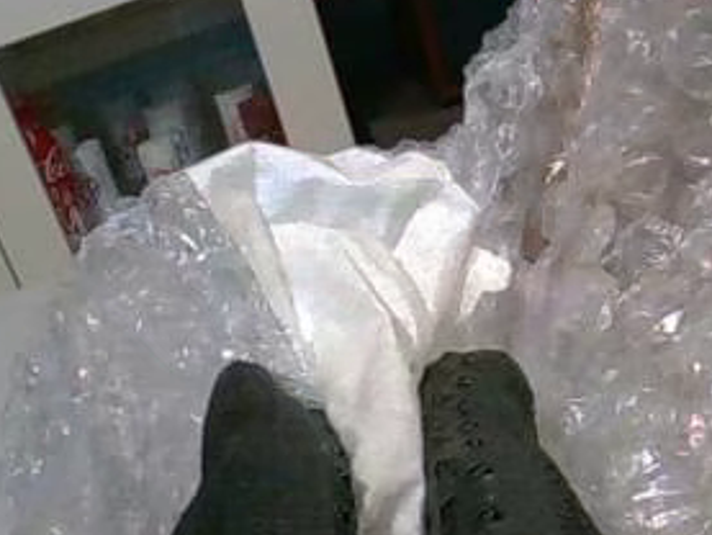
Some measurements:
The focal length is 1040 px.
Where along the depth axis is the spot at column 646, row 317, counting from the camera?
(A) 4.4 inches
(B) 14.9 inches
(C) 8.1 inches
A
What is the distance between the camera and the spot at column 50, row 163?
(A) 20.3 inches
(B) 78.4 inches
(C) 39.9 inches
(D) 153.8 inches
C
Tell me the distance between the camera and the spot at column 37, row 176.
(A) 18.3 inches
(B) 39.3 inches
B
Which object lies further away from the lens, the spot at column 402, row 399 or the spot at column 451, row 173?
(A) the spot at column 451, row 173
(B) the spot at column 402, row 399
A
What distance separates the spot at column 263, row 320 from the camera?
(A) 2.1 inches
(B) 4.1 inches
B
